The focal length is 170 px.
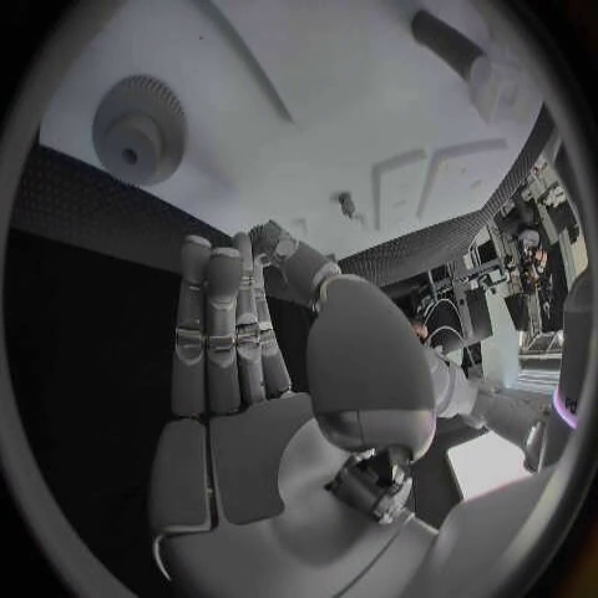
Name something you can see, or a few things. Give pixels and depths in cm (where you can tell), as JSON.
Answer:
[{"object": "small peg", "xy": [348, 203], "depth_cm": 14.9}, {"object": "grey gear", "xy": [138, 125]}, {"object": "board", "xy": [312, 87]}]

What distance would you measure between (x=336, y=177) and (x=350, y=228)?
90 mm

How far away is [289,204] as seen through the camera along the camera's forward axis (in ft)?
0.510

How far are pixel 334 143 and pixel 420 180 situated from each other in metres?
0.106

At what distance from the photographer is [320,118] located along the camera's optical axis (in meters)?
0.078

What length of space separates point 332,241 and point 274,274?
12.7 centimetres

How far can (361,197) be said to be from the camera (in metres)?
0.159

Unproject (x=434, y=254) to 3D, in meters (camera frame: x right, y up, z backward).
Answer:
(0.399, 0.100, -0.374)

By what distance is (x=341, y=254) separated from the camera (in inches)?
11.22

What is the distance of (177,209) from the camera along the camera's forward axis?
12.6 centimetres

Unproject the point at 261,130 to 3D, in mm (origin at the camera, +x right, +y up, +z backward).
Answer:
(-21, 86, -85)

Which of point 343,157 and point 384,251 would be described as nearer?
point 343,157

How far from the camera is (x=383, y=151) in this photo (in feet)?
0.349

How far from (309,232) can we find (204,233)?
126mm

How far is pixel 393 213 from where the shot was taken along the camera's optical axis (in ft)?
0.589

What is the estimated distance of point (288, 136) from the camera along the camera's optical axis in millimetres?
92

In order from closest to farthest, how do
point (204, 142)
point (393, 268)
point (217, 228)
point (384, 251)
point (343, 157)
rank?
1. point (204, 142)
2. point (343, 157)
3. point (217, 228)
4. point (384, 251)
5. point (393, 268)

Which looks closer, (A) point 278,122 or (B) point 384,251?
(A) point 278,122
